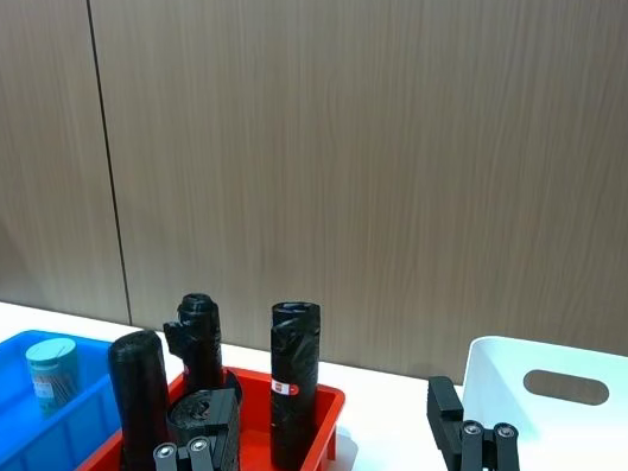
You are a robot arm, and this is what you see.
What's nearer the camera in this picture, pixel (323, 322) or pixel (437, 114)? Pixel (437, 114).
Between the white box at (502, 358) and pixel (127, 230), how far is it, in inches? 21.3 in.
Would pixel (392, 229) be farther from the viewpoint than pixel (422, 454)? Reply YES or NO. YES.
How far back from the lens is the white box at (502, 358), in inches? 18.9 in.
